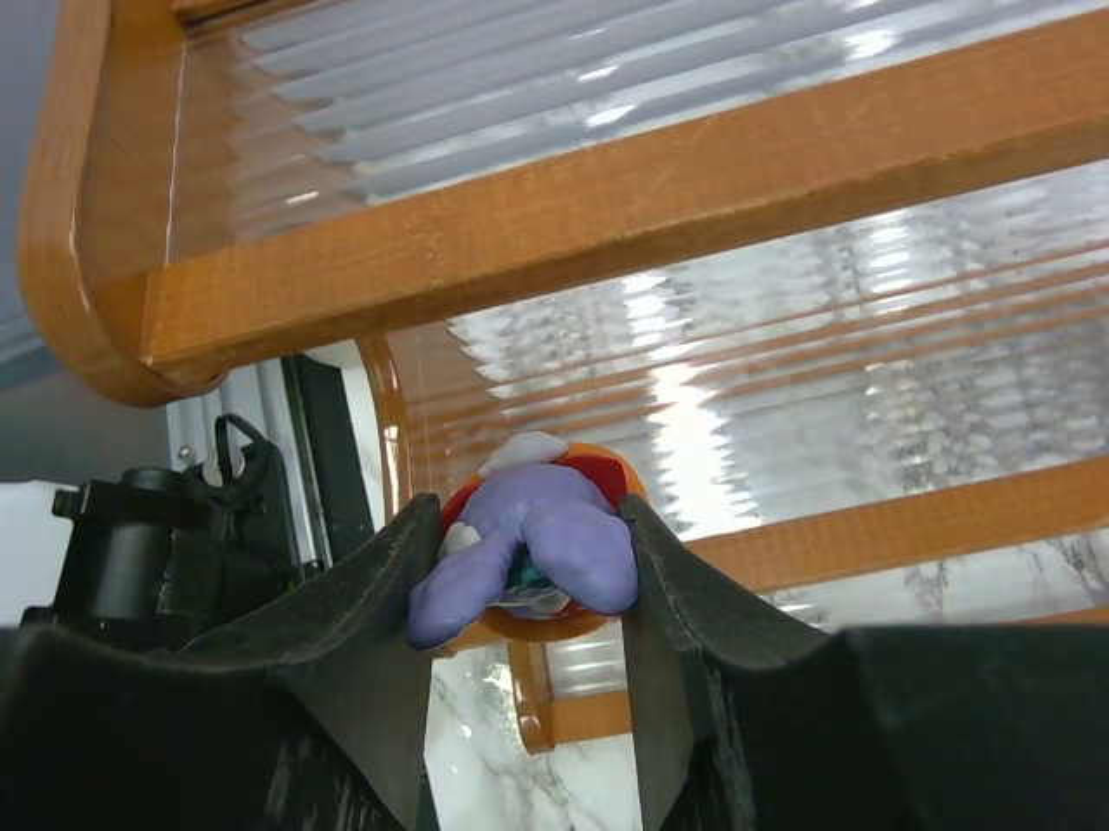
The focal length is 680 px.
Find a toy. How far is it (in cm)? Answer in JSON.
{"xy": [538, 558], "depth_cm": 10.6}
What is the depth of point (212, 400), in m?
0.461
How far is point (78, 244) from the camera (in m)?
0.105
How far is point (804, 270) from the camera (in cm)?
41.7
